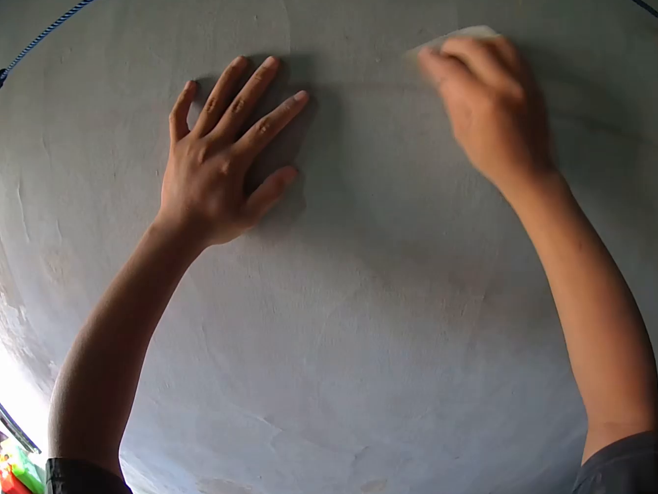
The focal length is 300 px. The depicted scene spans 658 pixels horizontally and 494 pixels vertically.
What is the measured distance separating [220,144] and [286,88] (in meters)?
0.07

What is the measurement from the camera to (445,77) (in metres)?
0.20

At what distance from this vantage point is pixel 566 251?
182 millimetres

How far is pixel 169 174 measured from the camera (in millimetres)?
250

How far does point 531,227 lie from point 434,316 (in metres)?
0.16

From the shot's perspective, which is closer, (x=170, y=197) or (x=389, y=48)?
(x=389, y=48)

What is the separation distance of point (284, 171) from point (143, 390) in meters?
0.47

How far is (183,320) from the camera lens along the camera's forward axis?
34.8 centimetres

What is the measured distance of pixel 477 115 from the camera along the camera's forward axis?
18.9 cm

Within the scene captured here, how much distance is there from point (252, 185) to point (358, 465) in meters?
0.55

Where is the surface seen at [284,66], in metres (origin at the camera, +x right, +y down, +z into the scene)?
(-0.043, -0.159, 0.231)

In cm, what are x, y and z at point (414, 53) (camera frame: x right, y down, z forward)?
(7.1, -17.3, 22.1)

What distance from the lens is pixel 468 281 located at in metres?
0.31

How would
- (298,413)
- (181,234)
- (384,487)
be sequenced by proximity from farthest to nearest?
1. (384,487)
2. (298,413)
3. (181,234)

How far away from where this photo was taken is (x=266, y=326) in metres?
0.34

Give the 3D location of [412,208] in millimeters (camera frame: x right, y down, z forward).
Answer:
(79, -38, 280)

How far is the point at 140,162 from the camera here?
26.9 cm

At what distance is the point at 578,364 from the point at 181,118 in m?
0.42

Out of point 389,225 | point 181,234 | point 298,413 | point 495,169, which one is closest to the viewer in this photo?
point 495,169

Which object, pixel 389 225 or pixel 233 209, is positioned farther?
pixel 389 225

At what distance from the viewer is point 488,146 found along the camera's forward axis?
0.20m

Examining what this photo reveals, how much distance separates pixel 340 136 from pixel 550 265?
0.21 m
